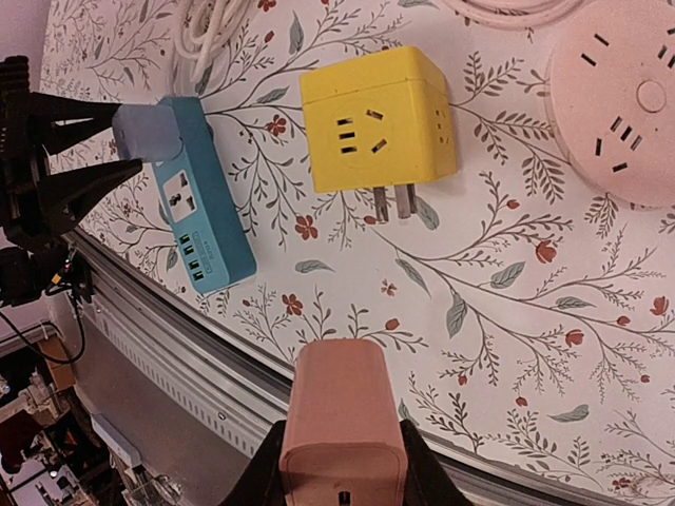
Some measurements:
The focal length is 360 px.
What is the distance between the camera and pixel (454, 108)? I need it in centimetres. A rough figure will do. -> 18 cm
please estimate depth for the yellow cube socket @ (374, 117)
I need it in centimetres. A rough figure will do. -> 14 cm
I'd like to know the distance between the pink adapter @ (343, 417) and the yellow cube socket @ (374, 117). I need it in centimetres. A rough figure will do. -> 12 cm
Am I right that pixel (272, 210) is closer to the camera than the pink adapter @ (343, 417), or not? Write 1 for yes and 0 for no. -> 0
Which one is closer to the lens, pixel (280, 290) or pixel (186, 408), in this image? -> pixel (280, 290)
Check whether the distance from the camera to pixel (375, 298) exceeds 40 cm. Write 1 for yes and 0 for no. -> 0
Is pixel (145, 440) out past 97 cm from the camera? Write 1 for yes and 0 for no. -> 0
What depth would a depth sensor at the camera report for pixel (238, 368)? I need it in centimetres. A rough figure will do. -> 33 cm
